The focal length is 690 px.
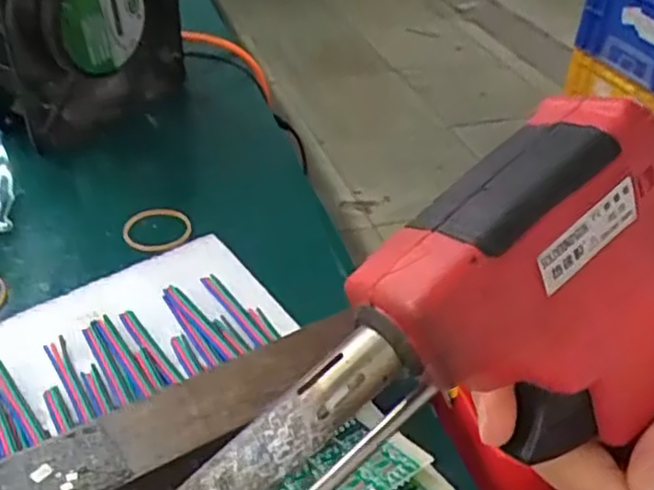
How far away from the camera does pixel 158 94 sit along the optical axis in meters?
0.45

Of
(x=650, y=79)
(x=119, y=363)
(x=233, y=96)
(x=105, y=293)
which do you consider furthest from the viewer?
(x=650, y=79)

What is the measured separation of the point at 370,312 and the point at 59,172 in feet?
0.99

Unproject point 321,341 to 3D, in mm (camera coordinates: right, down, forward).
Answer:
(-2, 34, 242)

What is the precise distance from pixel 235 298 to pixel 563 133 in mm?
165

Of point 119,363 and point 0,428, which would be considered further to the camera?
point 119,363

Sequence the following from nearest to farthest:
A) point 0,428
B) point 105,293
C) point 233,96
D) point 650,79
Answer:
point 0,428, point 105,293, point 233,96, point 650,79

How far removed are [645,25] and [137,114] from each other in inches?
62.18

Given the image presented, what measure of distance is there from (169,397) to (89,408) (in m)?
0.04

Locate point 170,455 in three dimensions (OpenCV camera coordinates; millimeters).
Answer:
(-46, 62, 202)

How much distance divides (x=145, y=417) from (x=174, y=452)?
1.8 centimetres

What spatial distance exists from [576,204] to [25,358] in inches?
8.04

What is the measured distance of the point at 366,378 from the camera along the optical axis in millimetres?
145

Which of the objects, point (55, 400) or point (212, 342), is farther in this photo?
point (212, 342)

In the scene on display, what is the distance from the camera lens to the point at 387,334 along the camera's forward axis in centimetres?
14.6

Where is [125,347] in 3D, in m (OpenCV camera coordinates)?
(-0.077, 0.039, 0.261)

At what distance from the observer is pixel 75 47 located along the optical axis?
39.3cm

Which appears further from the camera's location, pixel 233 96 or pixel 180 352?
pixel 233 96

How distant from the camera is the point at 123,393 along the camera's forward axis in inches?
9.76

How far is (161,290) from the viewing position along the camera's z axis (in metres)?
0.29

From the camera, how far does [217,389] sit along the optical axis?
22.4cm

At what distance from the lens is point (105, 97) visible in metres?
0.43

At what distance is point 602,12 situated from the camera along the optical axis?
5.763 ft
